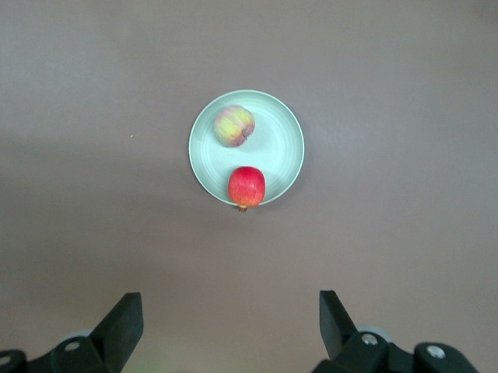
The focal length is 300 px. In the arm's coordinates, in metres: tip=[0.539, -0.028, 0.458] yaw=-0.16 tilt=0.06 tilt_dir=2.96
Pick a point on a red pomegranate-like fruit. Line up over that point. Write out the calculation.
Red pomegranate-like fruit: pixel (247, 186)
Going straight down, the gripper lands at: (254, 195)
Error right in the picture ≈ -0.014 m
Error up in the picture ≈ 0.017 m
Picture right, in the arm's axes = (cos(yaw), sin(yaw)) = (cos(-0.16), sin(-0.16)) = (0.987, -0.159)
Picture up, in the arm's axes = (-sin(yaw), cos(yaw)) = (0.159, 0.987)
Move = error right * picture right + error up * picture up = -0.014 * (0.987, -0.159) + 0.017 * (0.159, 0.987) = (-0.011, 0.019) m
Goal = tip + move = (0.539, -0.028) + (-0.011, 0.019) = (0.528, -0.009) m
Distance to move = sqrt((-0.011)^2 + 0.019^2) = 0.022 m
Lined up already (within 0.02 m)? 0.022 >= 0.02, so no
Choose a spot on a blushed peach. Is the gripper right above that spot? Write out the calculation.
Blushed peach: pixel (234, 125)
Going straight down, the gripper lands at: (254, 195)
Error right in the picture ≈ -0.035 m
Error up in the picture ≈ 0.127 m
Picture right, in the arm's axes = (cos(yaw), sin(yaw)) = (cos(-0.16), sin(-0.16)) = (0.987, -0.159)
Picture up, in the arm's axes = (-sin(yaw), cos(yaw)) = (0.159, 0.987)
Move = error right * picture right + error up * picture up = -0.035 * (0.987, -0.159) + 0.127 * (0.159, 0.987) = (-0.014, 0.131) m
Goal = tip + move = (0.539, -0.028) + (-0.014, 0.131) = (0.525, 0.103) m
Distance to move = sqrt((-0.014)^2 + 0.131^2) = 0.132 m
Lined up (within 0.02 m)? 0.132 >= 0.02, so no
